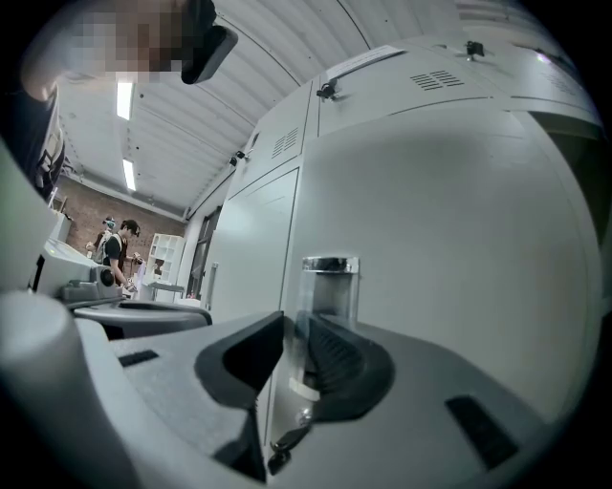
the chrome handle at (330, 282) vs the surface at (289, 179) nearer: The chrome handle at (330, 282).
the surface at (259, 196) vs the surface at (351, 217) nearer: The surface at (351, 217).
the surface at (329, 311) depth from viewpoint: 4 inches.
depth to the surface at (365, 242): 4 inches.
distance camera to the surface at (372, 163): 5 inches.
